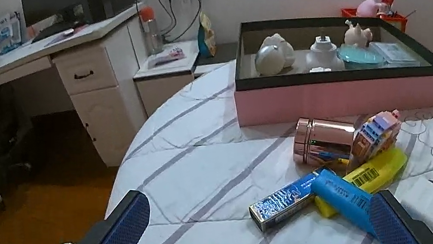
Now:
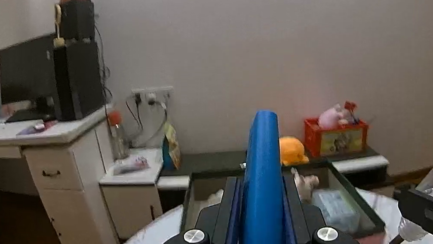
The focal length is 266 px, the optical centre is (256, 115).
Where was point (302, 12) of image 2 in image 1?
out of view
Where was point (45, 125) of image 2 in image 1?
[74, 30]
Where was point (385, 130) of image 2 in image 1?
[422, 30]
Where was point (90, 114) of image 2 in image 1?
[122, 12]
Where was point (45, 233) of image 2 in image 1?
[80, 145]
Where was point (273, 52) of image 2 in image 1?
out of view
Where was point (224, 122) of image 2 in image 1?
[260, 10]
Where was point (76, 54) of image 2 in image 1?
out of view
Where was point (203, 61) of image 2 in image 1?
out of view
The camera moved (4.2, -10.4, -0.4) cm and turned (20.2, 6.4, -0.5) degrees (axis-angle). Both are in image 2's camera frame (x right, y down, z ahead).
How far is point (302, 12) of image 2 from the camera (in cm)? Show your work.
Same point in image 1: out of view, so can't triangulate
Estimated depth ≈ 137.4 cm
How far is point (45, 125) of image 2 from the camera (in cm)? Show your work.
Same point in image 1: (74, 30)
Lens distortion: too large to triangulate
Estimated depth ≈ 95.9 cm
